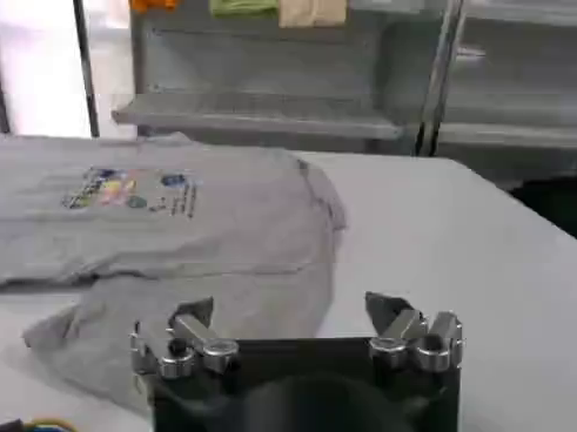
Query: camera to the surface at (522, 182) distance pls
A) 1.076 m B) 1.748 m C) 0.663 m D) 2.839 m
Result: B
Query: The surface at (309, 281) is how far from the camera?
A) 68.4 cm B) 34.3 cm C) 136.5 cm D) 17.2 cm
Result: B
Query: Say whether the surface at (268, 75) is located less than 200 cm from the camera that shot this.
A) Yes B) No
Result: A
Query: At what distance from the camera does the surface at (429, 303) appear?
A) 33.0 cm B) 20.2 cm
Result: A
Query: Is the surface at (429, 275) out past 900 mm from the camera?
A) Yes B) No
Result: B
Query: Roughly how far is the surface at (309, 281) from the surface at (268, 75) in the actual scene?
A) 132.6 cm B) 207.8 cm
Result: A
